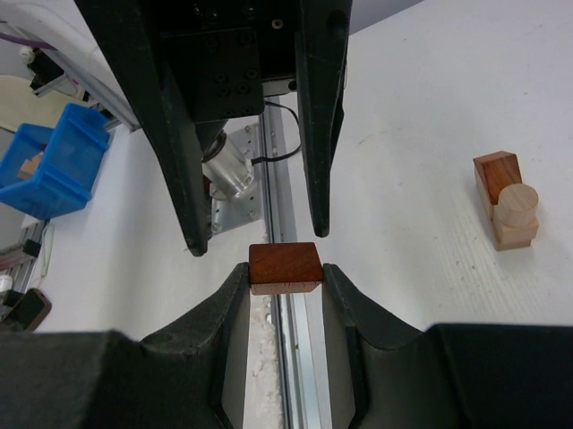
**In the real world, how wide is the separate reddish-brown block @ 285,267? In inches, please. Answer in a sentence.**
That'd be about 1.1 inches.

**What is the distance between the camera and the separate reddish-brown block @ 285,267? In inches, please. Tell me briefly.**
Around 5.7 inches.

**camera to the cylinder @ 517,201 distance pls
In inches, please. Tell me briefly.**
Approximately 11.9 inches.

